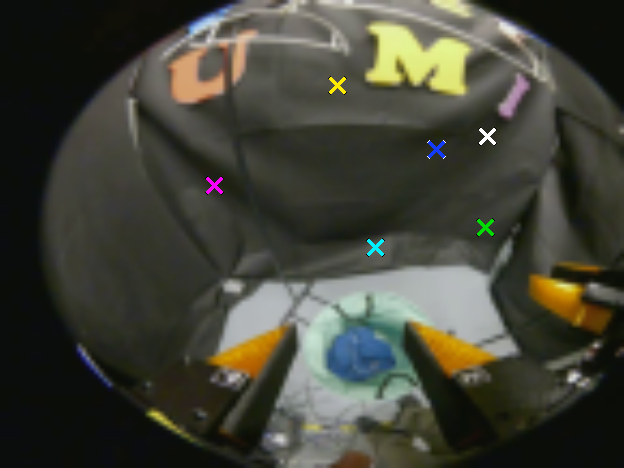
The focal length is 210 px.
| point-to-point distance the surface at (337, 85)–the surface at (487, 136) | 588 millimetres |
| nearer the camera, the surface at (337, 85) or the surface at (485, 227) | the surface at (337, 85) |
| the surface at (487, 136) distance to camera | 484 millimetres |
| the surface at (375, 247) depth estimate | 1020 millimetres |
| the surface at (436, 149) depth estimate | 589 millimetres |
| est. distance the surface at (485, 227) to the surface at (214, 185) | 1273 millimetres |
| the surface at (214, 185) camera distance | 722 millimetres |
